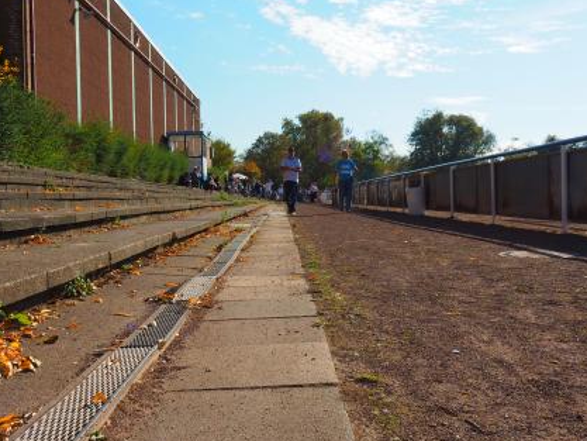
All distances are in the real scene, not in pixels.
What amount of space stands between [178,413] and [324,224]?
1259 cm

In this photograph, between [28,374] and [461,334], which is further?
[461,334]

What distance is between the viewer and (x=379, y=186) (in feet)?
82.0

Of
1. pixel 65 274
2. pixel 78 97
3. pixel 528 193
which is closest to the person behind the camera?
pixel 65 274

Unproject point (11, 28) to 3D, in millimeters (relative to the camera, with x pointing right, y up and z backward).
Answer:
(-8894, 6052, -20283)

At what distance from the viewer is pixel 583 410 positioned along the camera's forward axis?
2365 millimetres

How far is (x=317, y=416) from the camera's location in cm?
226

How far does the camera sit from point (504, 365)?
2925 mm

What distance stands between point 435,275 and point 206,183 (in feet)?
104

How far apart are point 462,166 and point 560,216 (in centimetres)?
470

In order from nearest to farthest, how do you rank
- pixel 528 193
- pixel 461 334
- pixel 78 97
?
pixel 461 334 < pixel 528 193 < pixel 78 97

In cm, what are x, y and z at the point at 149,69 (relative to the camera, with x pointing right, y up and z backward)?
(-935, 980, -4237)

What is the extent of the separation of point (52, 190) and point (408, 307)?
6.12 m

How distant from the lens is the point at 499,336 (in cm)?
347

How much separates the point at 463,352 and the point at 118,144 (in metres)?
18.1

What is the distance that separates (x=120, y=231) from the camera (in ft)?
25.7

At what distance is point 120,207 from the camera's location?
9817 mm

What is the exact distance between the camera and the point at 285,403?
7.89 ft

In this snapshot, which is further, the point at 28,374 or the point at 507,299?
the point at 507,299

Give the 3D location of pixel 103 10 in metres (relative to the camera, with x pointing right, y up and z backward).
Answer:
(-8.97, 9.90, -30.55)

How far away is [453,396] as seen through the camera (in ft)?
8.26

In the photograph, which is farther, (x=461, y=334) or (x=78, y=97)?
(x=78, y=97)

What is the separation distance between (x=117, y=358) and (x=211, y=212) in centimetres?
1374
